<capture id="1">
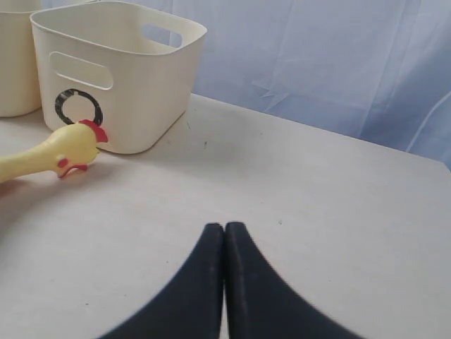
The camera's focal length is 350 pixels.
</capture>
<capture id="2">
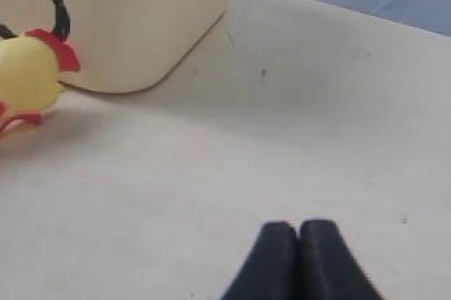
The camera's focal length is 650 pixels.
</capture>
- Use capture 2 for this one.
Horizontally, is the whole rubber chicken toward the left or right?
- Left
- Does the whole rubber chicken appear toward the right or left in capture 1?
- Left
